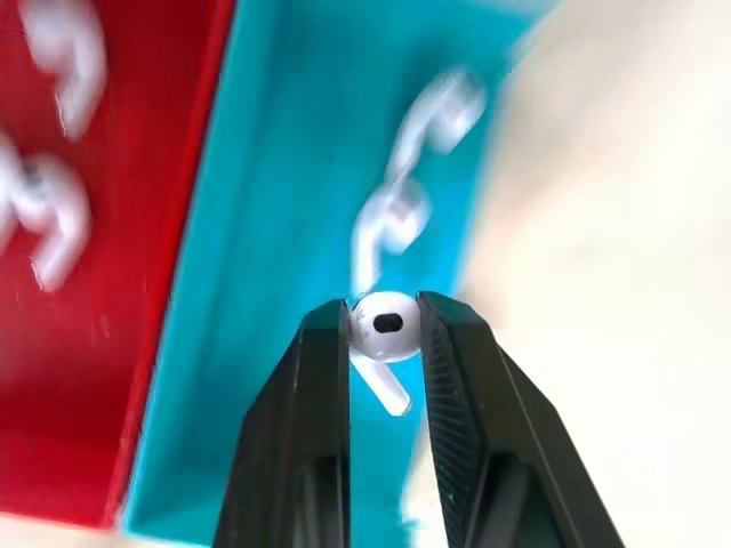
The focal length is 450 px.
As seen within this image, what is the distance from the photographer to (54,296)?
186mm

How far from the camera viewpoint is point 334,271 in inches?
7.38

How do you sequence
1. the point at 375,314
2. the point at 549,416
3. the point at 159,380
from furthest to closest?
the point at 159,380 > the point at 375,314 > the point at 549,416

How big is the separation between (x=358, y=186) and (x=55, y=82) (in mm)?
132

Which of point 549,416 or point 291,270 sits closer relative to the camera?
point 549,416

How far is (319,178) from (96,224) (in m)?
0.094

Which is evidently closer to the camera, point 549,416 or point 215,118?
point 549,416

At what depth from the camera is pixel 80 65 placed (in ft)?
0.599

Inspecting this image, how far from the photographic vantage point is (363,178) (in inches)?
7.31

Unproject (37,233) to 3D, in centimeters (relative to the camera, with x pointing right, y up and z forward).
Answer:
(-13.4, 1.7, 18.4)

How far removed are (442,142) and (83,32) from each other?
6.02 inches

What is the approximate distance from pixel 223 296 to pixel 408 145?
96 millimetres

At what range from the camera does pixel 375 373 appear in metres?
0.111

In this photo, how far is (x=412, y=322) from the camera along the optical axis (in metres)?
0.100

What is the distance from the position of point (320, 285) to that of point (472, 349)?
12.0 cm

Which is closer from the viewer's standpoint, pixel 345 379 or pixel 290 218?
pixel 345 379

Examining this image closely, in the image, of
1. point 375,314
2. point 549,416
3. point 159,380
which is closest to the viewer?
point 549,416

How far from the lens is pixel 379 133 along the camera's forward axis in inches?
7.26

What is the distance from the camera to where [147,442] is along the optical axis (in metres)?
0.139

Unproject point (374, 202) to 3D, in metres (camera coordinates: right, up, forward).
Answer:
(0.006, 0.029, 0.182)

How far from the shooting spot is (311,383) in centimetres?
6.8

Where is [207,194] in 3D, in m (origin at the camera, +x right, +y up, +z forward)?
(-0.050, 0.026, 0.148)
